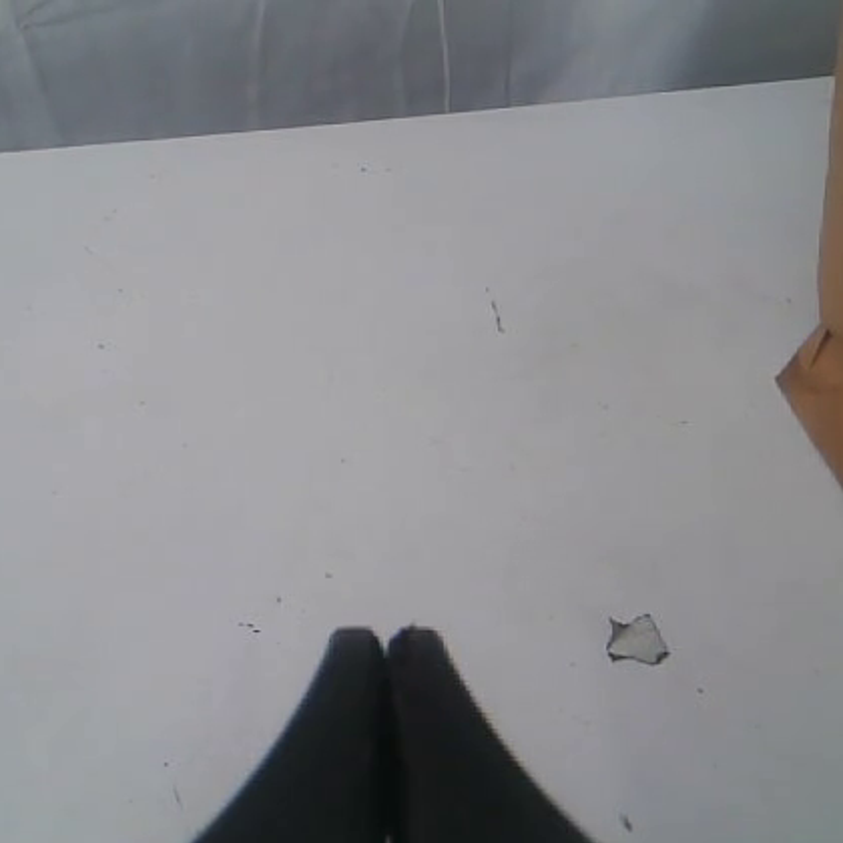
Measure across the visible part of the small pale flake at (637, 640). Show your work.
True size ≈ 1.9 cm
Endpoints: (609, 640), (663, 640)
Apparent size = 663 - 609 = 54 px
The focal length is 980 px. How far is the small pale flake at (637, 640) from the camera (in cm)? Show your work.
Depth = focal length · true size / apparent size = 980 · 1.9 / 54 = 34.5 cm
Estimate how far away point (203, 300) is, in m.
0.54
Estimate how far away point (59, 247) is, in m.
0.59
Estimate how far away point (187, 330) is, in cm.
51.4
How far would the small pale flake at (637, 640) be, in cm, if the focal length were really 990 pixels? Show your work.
Depth = focal length · true size / apparent size = 990 · 1.9 / 54 = 34.8 cm
